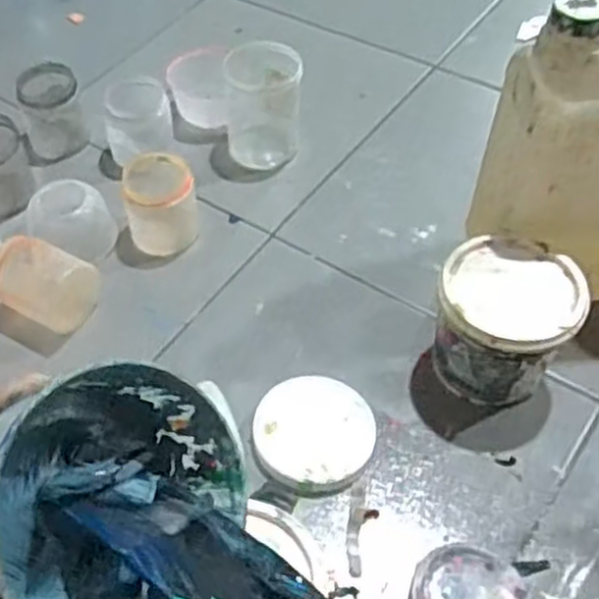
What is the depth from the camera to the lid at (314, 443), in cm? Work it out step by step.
Edges: (250, 436), (377, 436)
Real span across the line of sight ≈ 12.5 cm
Apparent span = 377 - 250 = 127 px
Focal length ≈ 780 px
Depth = focal length * real span / apparent span = 780 * 12.5 / 127 = 76.8 cm
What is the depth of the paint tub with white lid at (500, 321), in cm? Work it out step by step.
Edges: (509, 237), (509, 406)
Real span across the line of sight ≈ 16.5 cm
Apparent span = 406 - 237 = 169 px
Depth = focal length * real span / apparent span = 780 * 16.5 / 169 = 76.2 cm
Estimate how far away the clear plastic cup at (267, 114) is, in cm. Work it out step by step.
Edges: (262, 40), (262, 172)
Real span across the line of sight ≈ 16.9 cm
Apparent span = 172 - 40 = 132 px
Depth = focal length * real span / apparent span = 780 * 16.9 / 132 = 99.9 cm
